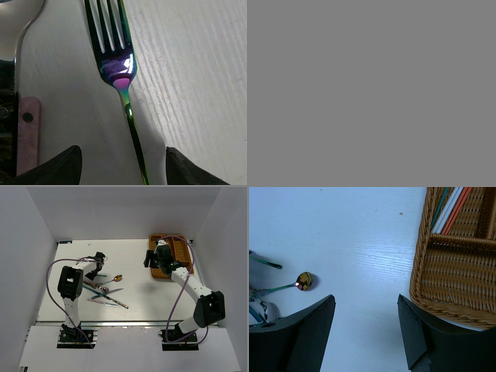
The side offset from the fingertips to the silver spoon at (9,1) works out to 6 cm to the left.
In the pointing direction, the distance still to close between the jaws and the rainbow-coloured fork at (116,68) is 4 cm.
